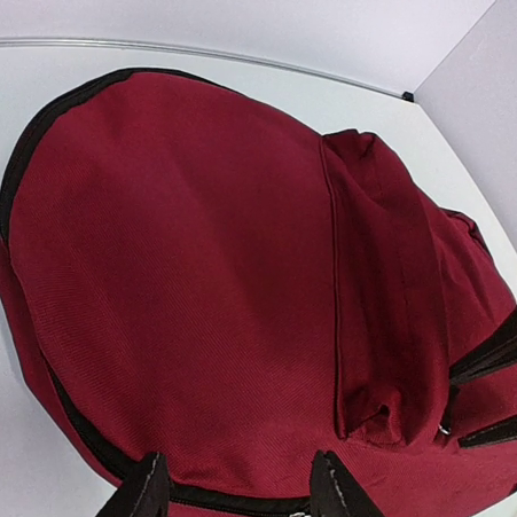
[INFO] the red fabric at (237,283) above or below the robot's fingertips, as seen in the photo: above
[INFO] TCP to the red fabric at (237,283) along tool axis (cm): 10.6
